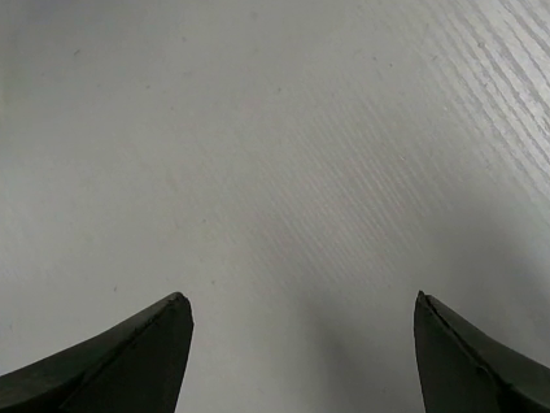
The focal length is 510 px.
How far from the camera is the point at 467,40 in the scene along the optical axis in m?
0.22

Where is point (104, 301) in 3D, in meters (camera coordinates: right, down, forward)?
(-0.107, 0.060, 0.326)

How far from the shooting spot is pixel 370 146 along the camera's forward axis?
24.5 centimetres

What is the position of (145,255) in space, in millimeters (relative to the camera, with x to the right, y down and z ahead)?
(-76, 29, 309)

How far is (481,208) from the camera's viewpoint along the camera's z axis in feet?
0.73

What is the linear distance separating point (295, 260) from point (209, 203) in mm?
60

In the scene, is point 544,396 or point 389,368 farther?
point 389,368

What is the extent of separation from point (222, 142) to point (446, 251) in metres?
0.13

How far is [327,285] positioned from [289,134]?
0.08 metres

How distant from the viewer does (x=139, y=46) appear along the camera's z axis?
0.30 m

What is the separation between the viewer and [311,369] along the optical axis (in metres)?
0.26

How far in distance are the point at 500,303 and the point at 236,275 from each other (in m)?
0.14

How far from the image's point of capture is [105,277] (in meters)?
0.32

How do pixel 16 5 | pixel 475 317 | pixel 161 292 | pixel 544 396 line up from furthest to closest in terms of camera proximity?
pixel 16 5 > pixel 161 292 > pixel 475 317 > pixel 544 396

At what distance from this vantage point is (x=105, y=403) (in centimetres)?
9.2

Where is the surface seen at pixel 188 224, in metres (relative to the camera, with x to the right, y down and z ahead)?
(-0.048, 0.010, 0.294)

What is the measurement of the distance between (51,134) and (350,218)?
8.09 inches

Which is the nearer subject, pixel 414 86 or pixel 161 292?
pixel 414 86

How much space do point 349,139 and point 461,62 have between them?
0.06 meters

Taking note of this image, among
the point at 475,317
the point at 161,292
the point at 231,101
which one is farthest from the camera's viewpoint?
the point at 161,292

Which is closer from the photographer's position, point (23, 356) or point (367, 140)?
point (367, 140)

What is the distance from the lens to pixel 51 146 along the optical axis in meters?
0.34

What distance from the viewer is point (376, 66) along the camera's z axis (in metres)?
0.24
